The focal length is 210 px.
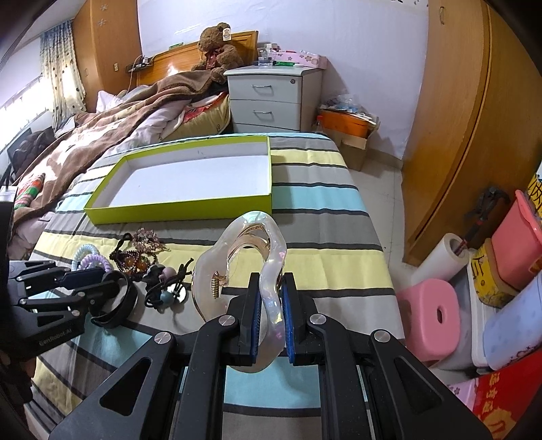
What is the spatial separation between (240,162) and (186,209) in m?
0.13

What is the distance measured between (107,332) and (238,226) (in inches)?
7.01

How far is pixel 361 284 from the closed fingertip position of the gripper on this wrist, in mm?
98

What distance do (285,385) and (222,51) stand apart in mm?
1376

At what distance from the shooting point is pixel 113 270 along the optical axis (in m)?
0.17

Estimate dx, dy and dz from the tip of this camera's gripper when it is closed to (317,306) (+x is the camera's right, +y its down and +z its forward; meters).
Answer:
(0.040, 0.031, 0.036)

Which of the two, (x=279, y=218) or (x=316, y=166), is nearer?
(x=279, y=218)

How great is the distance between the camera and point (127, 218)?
0.23 meters

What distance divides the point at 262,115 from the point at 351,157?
1.852 ft

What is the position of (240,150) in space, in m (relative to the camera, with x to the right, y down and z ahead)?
(-0.048, -0.126, 0.322)

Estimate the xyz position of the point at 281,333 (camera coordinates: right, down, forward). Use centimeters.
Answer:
(0.6, 5.1, 9.1)

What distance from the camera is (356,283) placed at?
0.18 meters

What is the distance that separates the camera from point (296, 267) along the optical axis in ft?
0.63

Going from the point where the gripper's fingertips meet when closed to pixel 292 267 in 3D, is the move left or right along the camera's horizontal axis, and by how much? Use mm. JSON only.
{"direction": "right", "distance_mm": 20}

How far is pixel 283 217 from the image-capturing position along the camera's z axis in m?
0.24

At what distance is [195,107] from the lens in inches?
34.65

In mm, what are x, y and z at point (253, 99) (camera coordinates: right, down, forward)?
(-79, -633, 886)

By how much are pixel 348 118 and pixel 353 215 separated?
3.277ft

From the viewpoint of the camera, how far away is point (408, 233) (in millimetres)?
727

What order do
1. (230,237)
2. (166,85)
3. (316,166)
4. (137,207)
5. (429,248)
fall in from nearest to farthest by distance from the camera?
(230,237)
(137,207)
(316,166)
(429,248)
(166,85)

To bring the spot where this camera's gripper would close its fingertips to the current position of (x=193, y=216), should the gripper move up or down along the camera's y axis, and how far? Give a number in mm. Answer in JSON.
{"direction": "up", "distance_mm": 49}

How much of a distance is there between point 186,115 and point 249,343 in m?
1.04

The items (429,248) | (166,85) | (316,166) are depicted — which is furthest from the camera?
(166,85)

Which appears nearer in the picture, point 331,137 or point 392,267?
point 392,267

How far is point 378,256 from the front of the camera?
0.638ft

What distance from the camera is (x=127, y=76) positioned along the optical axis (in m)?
1.33
